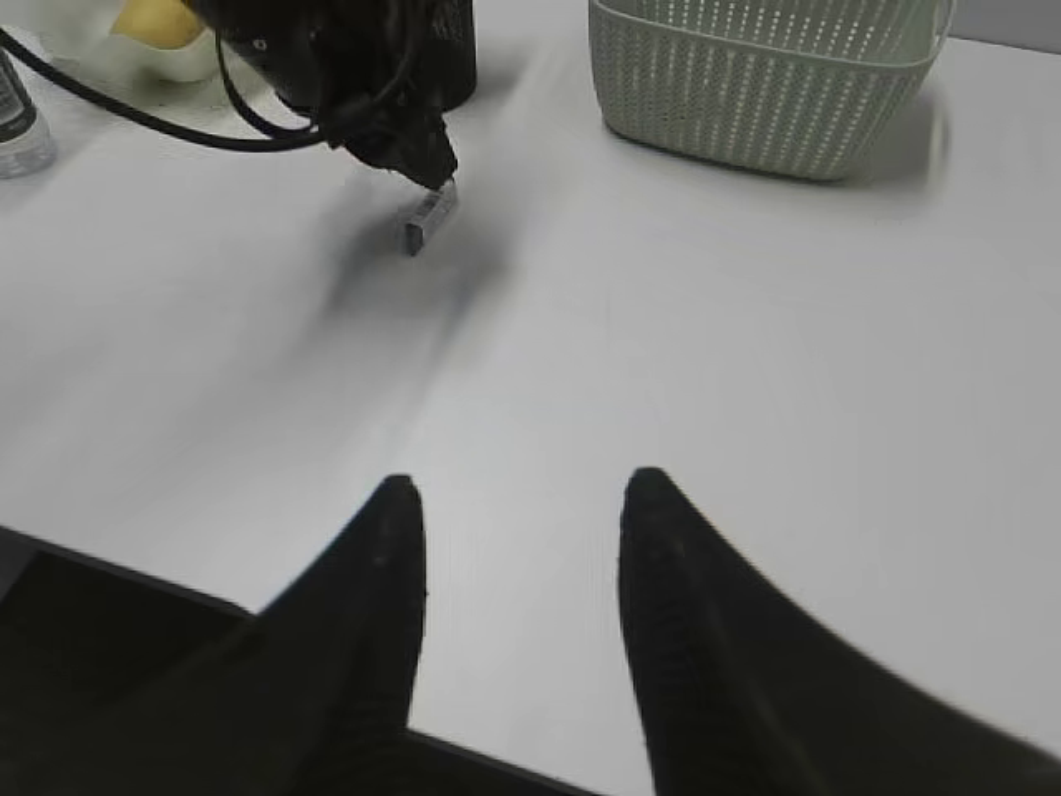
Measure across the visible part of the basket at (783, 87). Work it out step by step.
Actual size ≈ 18.1 cm
Edges: (597, 90), (917, 90)
Apparent size = 917 - 597 = 320 px
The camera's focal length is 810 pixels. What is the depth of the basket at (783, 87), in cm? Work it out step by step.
Distance = focal length × actual size / apparent size = 810 × 18.1 / 320 = 45.8 cm
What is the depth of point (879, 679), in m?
0.071
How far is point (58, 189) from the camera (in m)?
0.497
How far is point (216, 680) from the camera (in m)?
0.069
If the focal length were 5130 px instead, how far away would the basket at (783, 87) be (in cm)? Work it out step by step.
Distance = focal length × actual size / apparent size = 5130 × 18.1 / 320 = 290.2 cm
